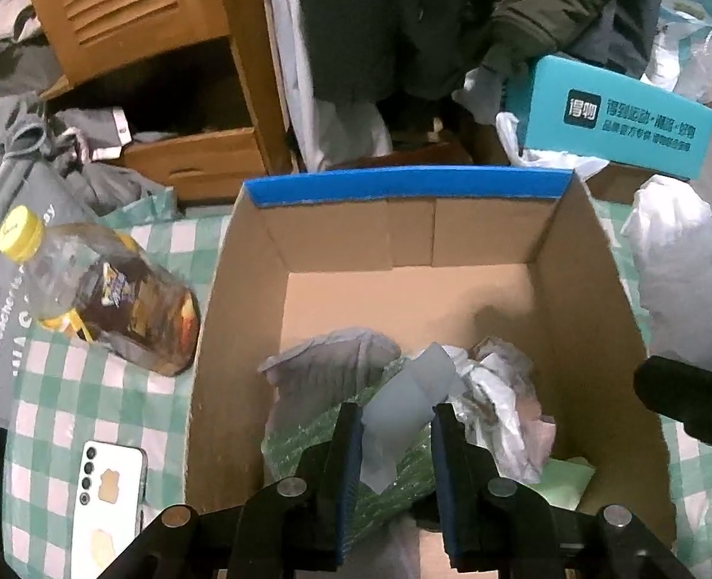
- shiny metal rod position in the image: not in the image
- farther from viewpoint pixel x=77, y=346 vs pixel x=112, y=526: pixel x=77, y=346
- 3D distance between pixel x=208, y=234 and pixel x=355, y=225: 16.9 cm
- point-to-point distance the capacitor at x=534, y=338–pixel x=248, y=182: capacitor not found
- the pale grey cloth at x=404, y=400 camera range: 11.7 cm
